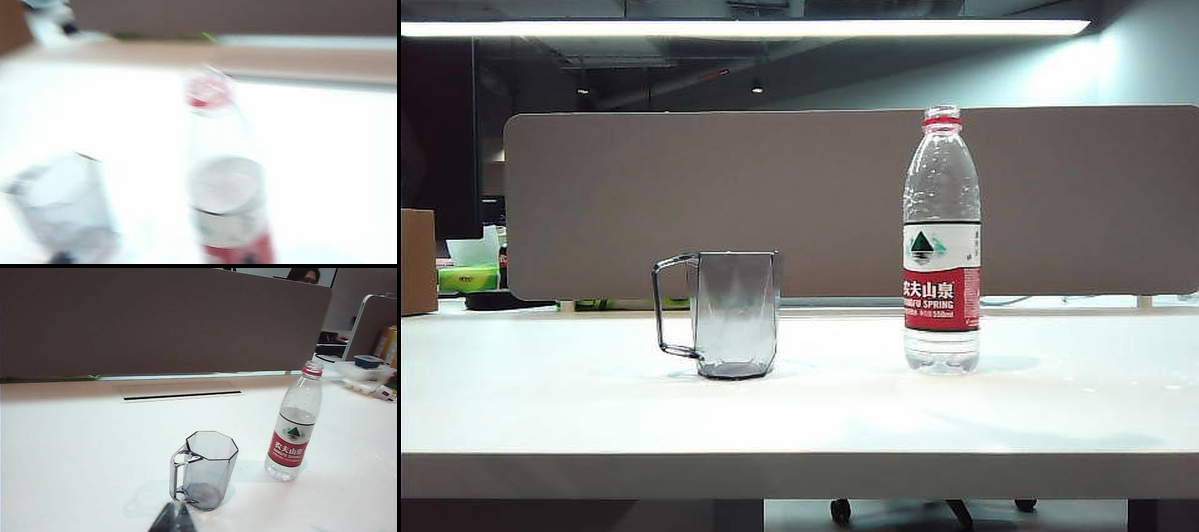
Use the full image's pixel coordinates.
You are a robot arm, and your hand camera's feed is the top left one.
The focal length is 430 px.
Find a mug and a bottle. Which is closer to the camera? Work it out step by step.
Mug: pixel (66, 207), depth ≈ 39.7 cm
Bottle: pixel (224, 198), depth ≈ 30.4 cm
Compare the depths: 30.4 < 39.7
Answer: bottle
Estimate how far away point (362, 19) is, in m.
0.719
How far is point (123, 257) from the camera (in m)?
0.456
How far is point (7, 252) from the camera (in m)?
0.499
